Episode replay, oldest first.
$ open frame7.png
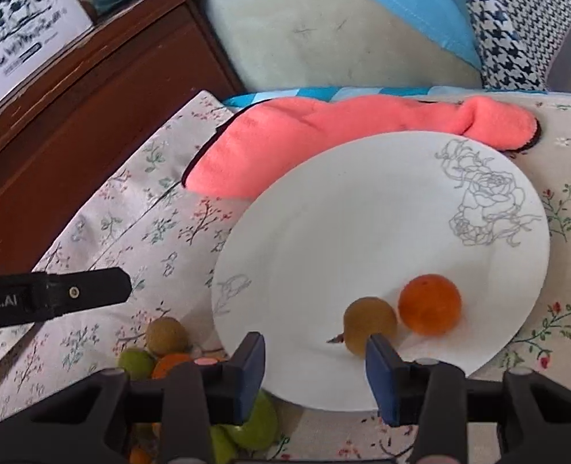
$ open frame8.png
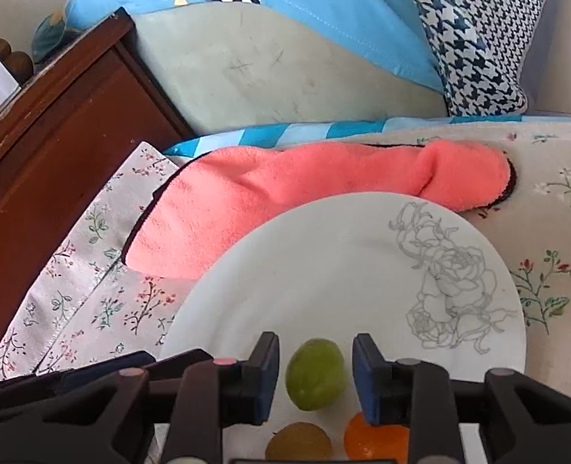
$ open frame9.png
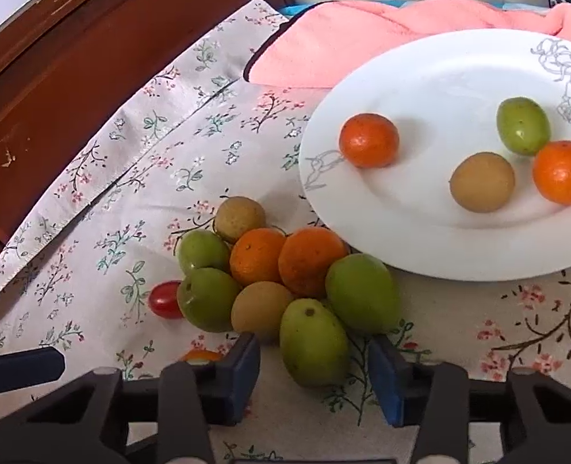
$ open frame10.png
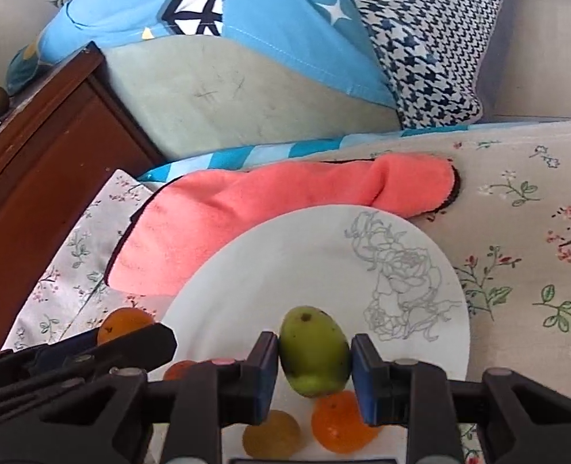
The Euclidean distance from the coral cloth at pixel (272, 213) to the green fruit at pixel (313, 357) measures 191 mm.
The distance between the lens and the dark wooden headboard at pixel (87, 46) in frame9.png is 349 mm.
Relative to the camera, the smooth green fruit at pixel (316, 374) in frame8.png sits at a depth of 181 mm.
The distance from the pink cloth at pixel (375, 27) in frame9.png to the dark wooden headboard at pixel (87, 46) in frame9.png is 263 mm.
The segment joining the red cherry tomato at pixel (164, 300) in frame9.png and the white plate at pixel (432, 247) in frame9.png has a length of 136 mm.
